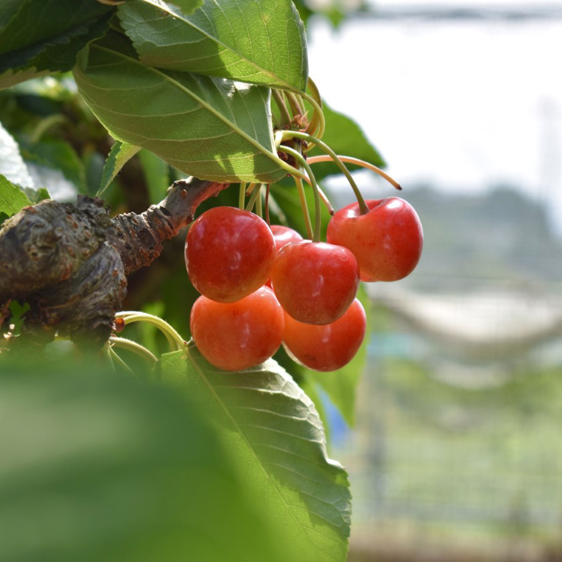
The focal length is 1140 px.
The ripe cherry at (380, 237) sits 28.0 cm from the camera.
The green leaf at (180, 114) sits 25.3 cm from the camera.
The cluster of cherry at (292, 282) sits 26.7 cm from the camera.
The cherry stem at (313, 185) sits 27.7 cm from the camera.
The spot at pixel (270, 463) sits 28.8 cm from the camera.
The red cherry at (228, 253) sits 25.9 cm from the camera.
